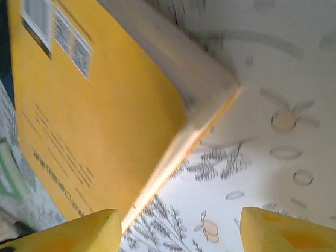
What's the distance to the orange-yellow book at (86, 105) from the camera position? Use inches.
about 4.8 inches
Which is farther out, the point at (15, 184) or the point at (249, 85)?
the point at (15, 184)
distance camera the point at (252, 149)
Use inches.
about 3.8 inches
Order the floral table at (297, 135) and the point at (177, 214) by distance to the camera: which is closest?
the floral table at (297, 135)
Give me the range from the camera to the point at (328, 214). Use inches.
about 3.3 inches
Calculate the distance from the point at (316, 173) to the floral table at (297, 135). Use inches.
about 0.6 inches
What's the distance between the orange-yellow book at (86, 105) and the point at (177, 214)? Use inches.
about 3.3 inches
